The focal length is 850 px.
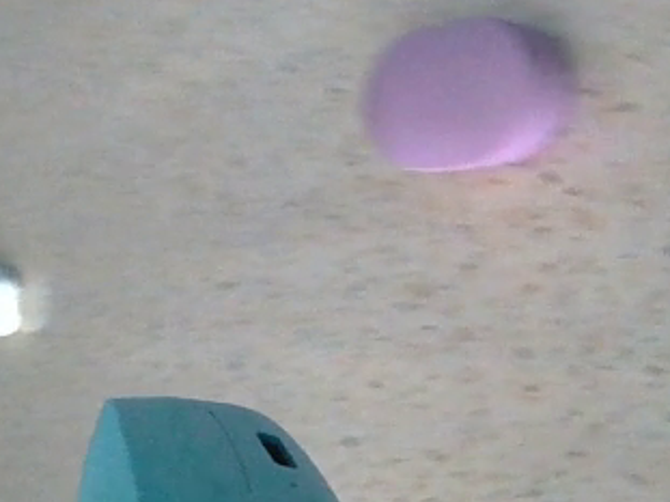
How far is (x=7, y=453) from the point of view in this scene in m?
0.559

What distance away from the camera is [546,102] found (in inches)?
9.18

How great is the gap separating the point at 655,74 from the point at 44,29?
35.8 centimetres

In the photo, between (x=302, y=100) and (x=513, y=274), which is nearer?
(x=513, y=274)

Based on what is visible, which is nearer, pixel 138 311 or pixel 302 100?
pixel 302 100

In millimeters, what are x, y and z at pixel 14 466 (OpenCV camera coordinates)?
(-222, 149, 554)

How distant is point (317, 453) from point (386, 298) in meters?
0.073

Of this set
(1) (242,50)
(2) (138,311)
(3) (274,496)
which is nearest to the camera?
(3) (274,496)

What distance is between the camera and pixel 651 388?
0.232 m

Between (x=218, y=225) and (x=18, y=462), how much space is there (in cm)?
29.0

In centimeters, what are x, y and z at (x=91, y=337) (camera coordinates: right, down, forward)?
(-13.6, 4.8, 45.8)

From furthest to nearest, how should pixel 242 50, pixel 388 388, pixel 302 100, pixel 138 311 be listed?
pixel 138 311, pixel 242 50, pixel 302 100, pixel 388 388

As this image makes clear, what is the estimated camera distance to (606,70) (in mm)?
237

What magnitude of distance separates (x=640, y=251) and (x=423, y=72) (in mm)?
77

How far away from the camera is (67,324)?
18.77 inches

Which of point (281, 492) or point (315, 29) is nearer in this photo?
point (281, 492)

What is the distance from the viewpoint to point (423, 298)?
0.285 meters

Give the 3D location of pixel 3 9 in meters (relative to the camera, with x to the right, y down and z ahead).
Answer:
(-0.206, -0.150, 0.512)

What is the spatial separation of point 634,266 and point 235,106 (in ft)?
0.588

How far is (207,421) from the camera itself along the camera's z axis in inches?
3.65

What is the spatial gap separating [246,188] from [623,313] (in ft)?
0.545

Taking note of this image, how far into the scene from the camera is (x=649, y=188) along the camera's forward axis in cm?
22.9

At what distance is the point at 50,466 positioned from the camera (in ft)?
1.668
